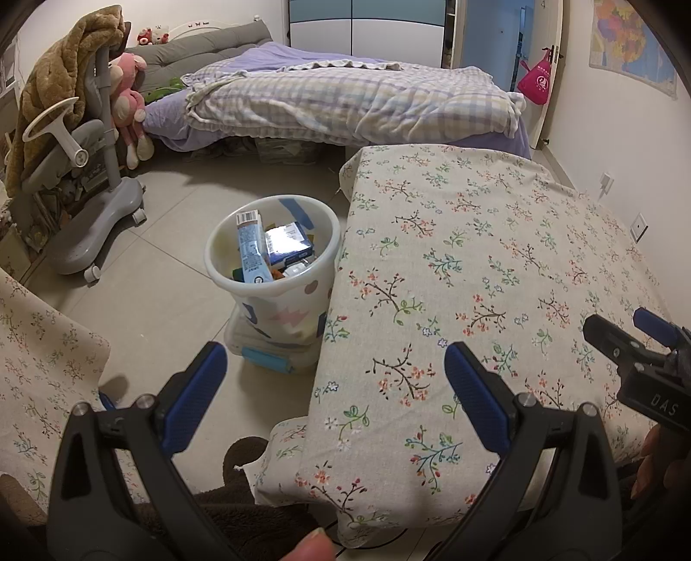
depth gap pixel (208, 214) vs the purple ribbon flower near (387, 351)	not in the image
